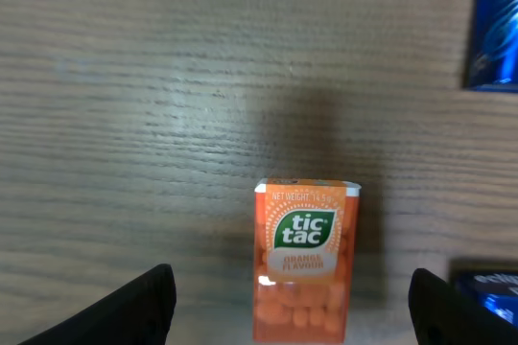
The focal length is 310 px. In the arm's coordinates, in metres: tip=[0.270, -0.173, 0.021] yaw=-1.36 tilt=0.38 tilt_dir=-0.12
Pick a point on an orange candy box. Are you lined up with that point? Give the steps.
Orange candy box: at (305, 230)
Where the gripper would land: (283, 268)
Gap right in the picture ≈ 0.008 m
Gap up in the picture ≈ 0.014 m
Picture right, in the arm's axes = (cos(yaw), sin(yaw)) = (cos(-1.36), sin(-1.36)) = (0.209, -0.978)
Picture up, in the arm's axes = (-sin(yaw), cos(yaw)) = (0.978, 0.209)
Move = gap right × picture right + gap up × picture up = 0.008 × (0.209, -0.978) + 0.014 × (0.978, 0.209) = (0.015, -0.005) m
Target = tip + move = (0.270, -0.173) + (0.015, -0.005) = (0.285, -0.178) m
Length of the move = √(0.015² + (-0.005)²) = 0.016 m
Lined up (within 0.02 m)? 0.016 < 0.02, so yes
